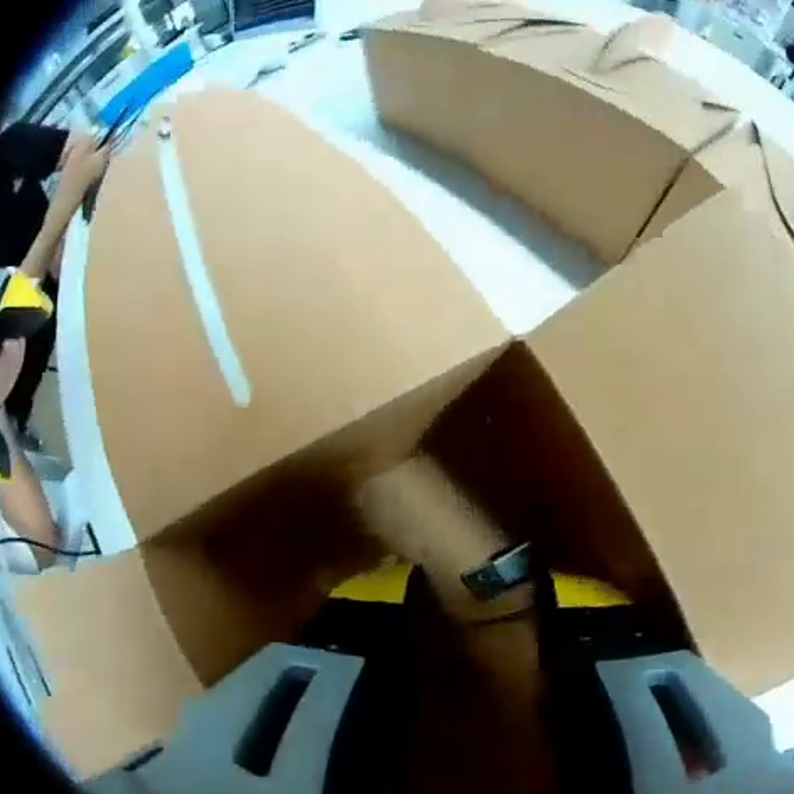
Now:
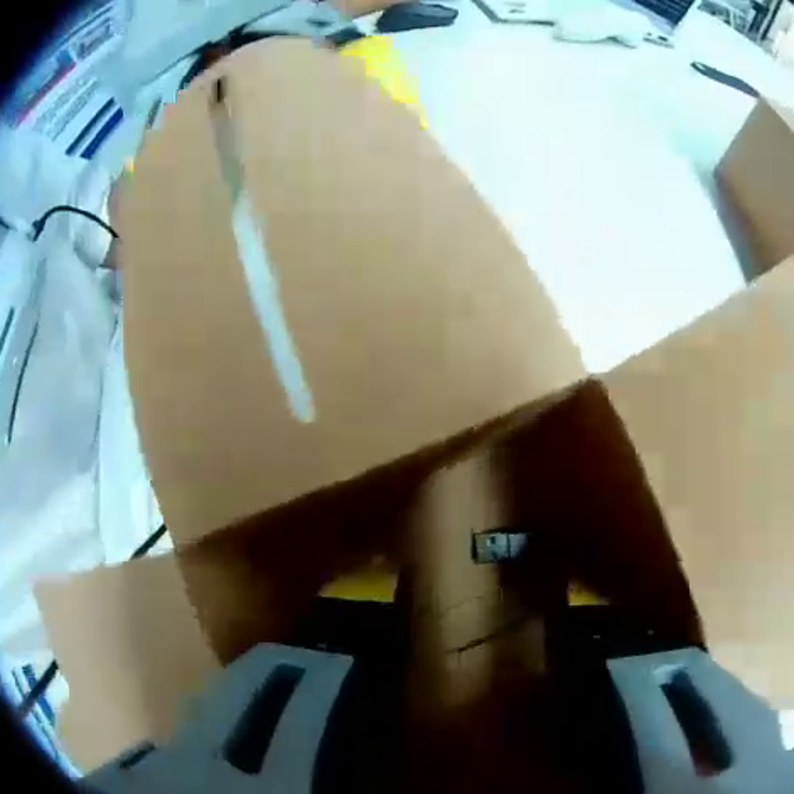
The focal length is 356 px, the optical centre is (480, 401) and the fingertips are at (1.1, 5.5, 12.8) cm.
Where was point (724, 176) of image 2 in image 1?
[392, 121]
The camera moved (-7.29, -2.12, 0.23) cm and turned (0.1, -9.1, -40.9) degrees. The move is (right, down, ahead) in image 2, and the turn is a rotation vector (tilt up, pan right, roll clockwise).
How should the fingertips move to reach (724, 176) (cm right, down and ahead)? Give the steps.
In image 1: (392, 121)
Lens distortion: too large to triangulate
Depth by eye ~ 16.4 cm
Right of the camera ~ 16.8 cm
Down from the camera ~ -15.5 cm
From the fingertips = (right, down, depth) - fingertips = (16.8, -15.5, 16.4) - (1.1, 5.5, 12.8) = (15.7, -21.0, 3.6) cm
Between the fingers? no
